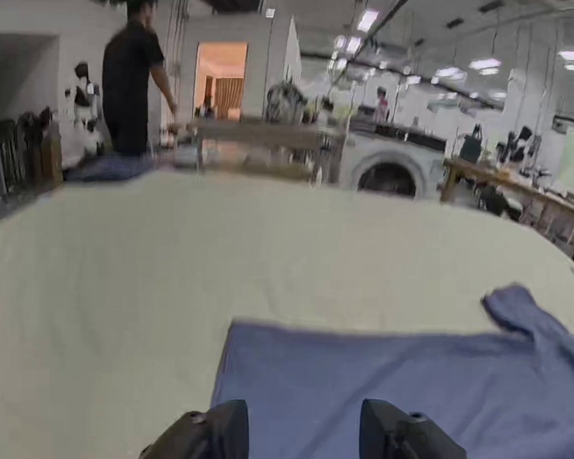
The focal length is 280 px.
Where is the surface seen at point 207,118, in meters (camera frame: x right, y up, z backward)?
(-0.496, 0.715, -1.652)

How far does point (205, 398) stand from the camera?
8.97 inches

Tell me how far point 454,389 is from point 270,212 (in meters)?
0.553

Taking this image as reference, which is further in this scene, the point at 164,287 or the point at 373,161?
the point at 373,161

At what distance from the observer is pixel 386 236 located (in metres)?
0.637

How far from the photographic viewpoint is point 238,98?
5847mm

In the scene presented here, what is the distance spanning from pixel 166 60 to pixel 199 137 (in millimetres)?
4925

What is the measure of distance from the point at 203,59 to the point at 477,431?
7051 millimetres

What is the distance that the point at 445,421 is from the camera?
0.699 feet

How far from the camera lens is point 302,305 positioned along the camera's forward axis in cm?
37.7

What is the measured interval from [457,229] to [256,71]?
6042mm

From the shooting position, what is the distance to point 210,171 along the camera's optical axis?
1738mm

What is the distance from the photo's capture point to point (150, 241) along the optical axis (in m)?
0.488

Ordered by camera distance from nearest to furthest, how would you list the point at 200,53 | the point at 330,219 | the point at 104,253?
the point at 104,253
the point at 330,219
the point at 200,53

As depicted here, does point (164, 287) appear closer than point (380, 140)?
Yes

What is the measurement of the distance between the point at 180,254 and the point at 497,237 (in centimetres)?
95.9

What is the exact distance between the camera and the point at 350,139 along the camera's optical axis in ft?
4.651

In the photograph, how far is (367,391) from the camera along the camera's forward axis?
25.1cm

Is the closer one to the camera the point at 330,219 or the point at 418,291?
the point at 418,291

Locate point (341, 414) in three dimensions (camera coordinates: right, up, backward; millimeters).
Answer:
(52, -178, -225)

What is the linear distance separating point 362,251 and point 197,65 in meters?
6.623

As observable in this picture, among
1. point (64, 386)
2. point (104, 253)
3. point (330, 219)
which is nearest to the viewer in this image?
point (64, 386)

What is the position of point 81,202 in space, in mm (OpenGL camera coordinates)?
(-569, 101, -649)
